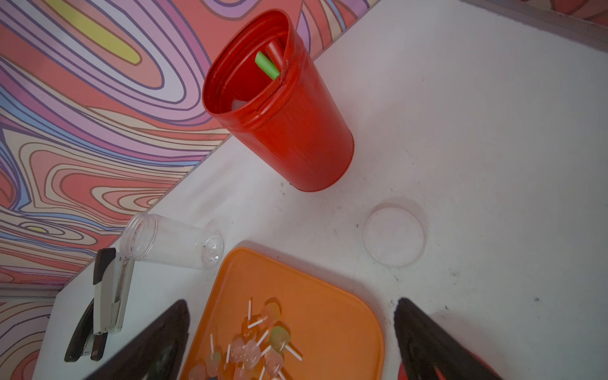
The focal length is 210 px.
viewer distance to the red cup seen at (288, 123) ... 7.4 inches
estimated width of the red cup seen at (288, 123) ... 3.8 inches
